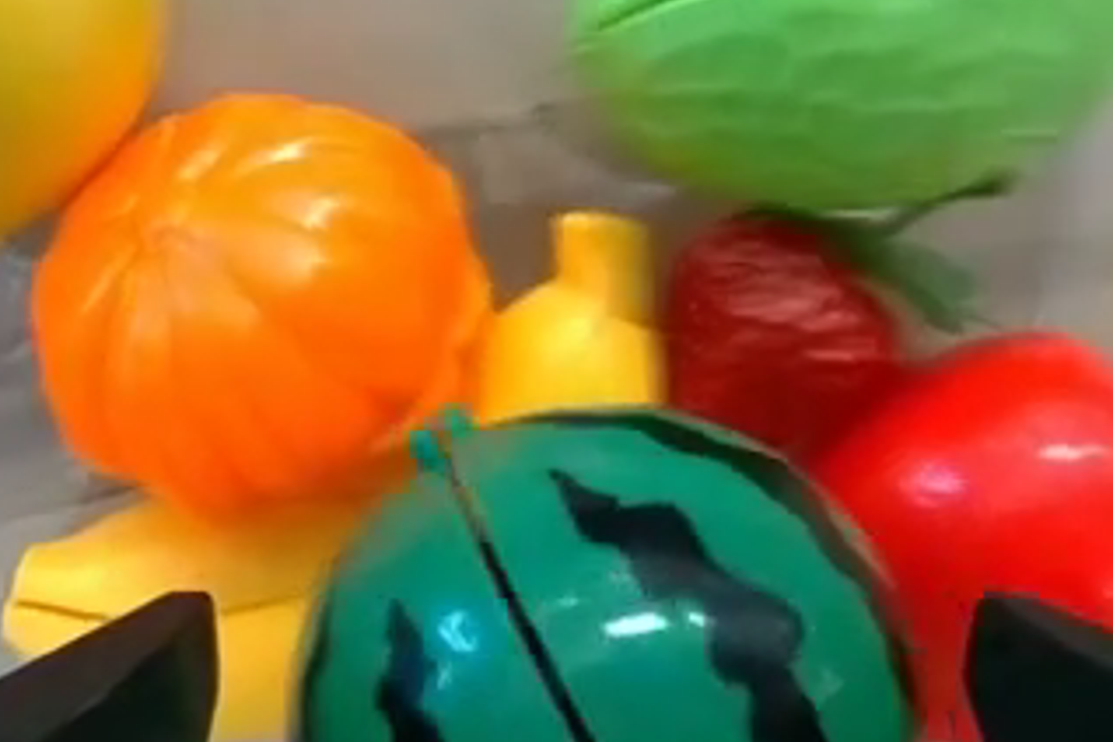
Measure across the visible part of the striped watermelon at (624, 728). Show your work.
Actual span ≈ 5.7 cm
Edge pixels: (292, 728), (915, 728)
Span in pixels = 915 - 292 = 623 px
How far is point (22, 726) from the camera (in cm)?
7.5
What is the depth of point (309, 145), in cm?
12.9
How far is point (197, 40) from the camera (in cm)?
15.6
